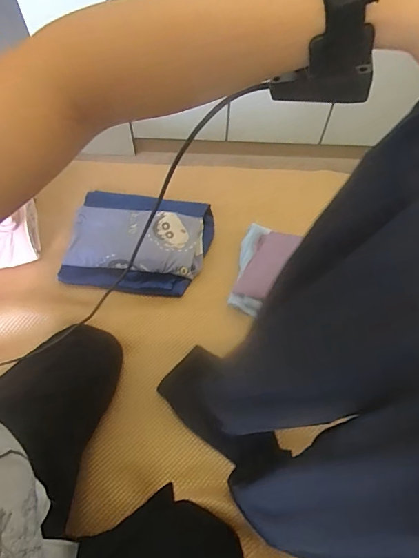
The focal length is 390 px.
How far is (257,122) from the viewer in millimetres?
1659

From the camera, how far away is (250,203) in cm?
105.3

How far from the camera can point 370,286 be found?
364 mm

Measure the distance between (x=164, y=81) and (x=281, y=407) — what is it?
1.372 ft

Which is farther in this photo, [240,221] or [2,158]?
[240,221]

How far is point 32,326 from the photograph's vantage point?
2.657ft

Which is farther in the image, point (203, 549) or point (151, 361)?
point (151, 361)

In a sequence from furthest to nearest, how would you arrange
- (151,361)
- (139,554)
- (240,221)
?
1. (240,221)
2. (151,361)
3. (139,554)

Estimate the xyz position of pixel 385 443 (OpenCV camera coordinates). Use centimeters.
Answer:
(16.9, 15.7, 37.2)

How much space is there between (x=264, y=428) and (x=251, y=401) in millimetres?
50

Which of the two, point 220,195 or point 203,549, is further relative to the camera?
point 220,195

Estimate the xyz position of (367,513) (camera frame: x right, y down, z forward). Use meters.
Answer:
(0.165, 0.244, 0.405)

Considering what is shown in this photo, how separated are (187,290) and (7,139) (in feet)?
2.228

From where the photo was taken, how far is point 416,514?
358mm

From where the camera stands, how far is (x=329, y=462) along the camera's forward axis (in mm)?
431

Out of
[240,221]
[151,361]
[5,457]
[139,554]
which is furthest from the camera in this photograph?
[240,221]

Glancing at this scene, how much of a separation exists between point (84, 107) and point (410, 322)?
0.307m

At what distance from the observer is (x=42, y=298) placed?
835 mm

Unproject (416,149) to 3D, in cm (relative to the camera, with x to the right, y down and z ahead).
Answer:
(17.8, -11.2, 33.4)

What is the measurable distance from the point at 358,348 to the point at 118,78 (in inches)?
12.27

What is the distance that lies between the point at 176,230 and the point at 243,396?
18.05 inches

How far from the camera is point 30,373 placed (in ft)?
2.161

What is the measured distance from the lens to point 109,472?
0.677m
